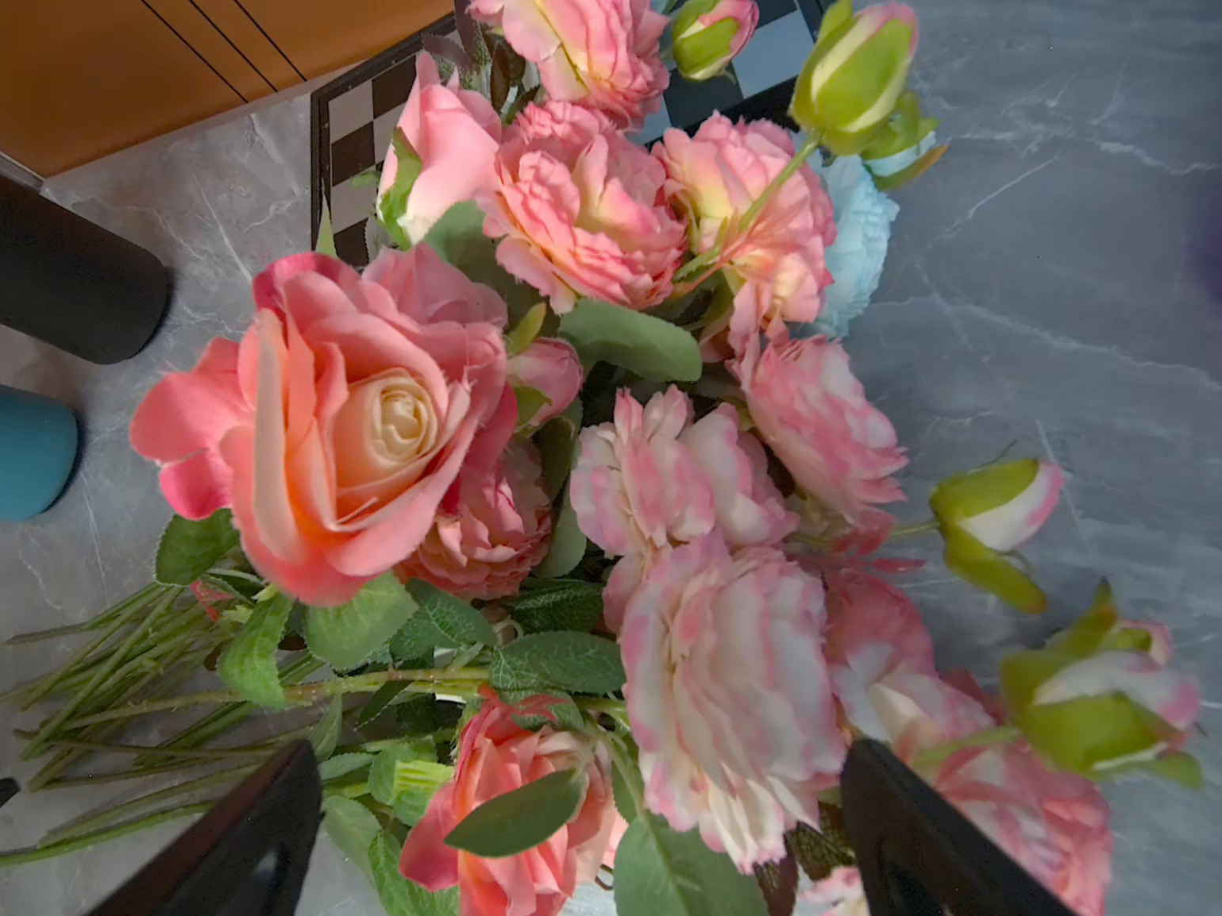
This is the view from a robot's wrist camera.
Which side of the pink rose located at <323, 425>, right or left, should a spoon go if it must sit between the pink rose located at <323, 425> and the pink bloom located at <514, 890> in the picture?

right

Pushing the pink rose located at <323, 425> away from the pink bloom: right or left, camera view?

left

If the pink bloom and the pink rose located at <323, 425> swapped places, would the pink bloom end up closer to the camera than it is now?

yes

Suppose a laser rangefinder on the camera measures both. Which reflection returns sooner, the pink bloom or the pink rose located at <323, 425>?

the pink rose

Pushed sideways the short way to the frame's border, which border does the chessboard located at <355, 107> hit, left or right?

left

